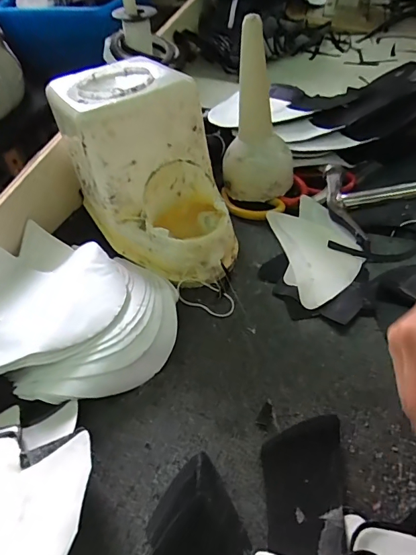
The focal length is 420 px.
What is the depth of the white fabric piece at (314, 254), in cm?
48.0
